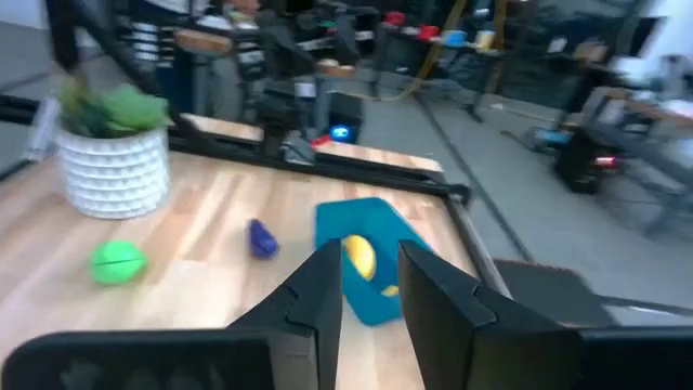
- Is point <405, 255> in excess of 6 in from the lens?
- No.
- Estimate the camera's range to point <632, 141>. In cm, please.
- 318.1 cm.
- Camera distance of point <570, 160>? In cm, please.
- 329.7 cm.
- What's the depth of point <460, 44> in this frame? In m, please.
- 4.186 m.
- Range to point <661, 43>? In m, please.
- 3.328 m.
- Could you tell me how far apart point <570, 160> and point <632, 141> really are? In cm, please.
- 54.3 cm.
